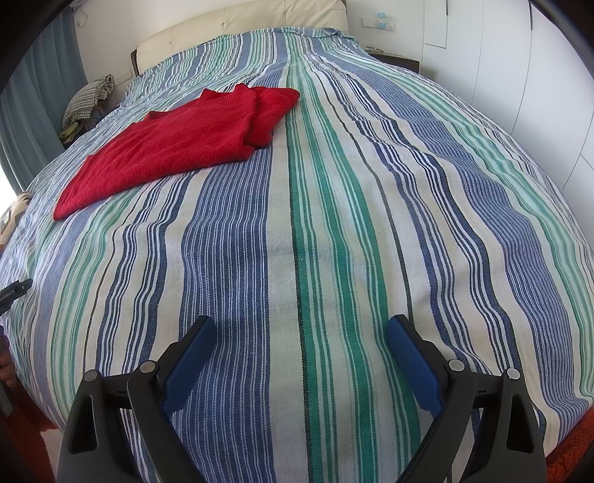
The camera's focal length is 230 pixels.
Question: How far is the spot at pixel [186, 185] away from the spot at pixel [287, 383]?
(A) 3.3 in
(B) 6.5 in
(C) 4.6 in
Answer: (B)

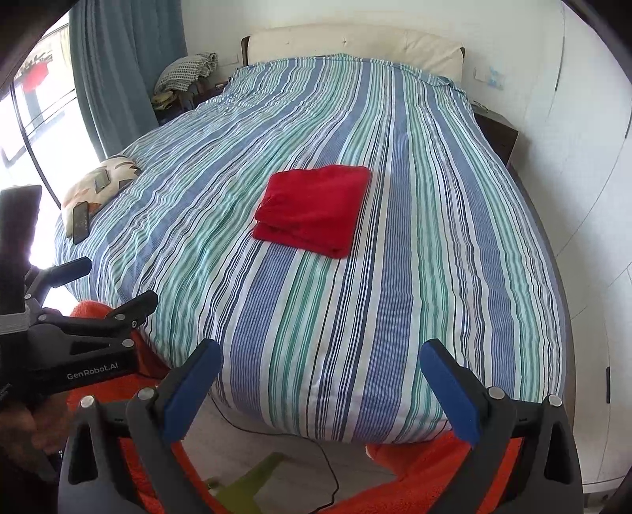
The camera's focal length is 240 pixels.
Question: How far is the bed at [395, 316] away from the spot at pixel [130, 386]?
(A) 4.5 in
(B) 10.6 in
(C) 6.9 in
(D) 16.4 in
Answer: (D)

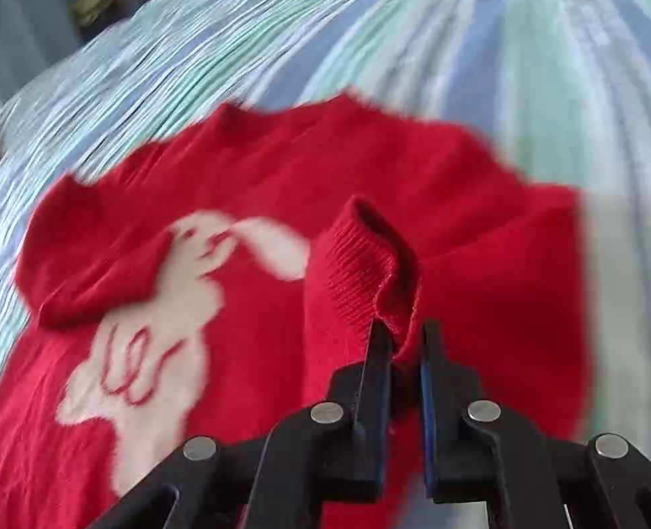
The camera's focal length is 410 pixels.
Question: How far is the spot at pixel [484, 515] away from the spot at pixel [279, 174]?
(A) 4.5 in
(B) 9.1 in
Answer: (B)

